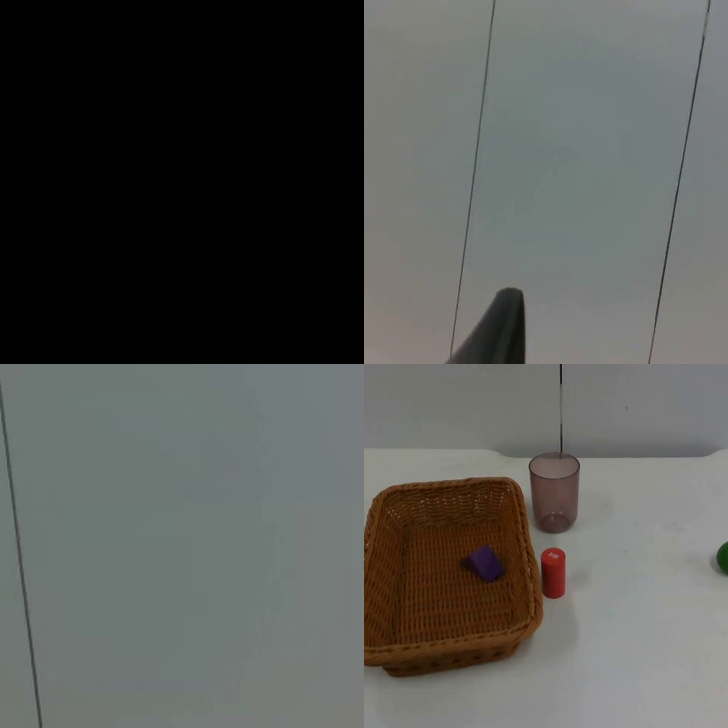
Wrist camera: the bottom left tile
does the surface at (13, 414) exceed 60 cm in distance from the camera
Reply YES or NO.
YES
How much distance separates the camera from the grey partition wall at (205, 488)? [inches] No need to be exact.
35 in.
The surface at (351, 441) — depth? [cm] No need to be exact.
90 cm.
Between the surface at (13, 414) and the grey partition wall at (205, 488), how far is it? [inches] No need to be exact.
Somewhere around 8 in.
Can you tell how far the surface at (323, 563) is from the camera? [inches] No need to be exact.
Estimated at 36 in.
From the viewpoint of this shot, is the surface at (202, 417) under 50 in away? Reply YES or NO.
YES
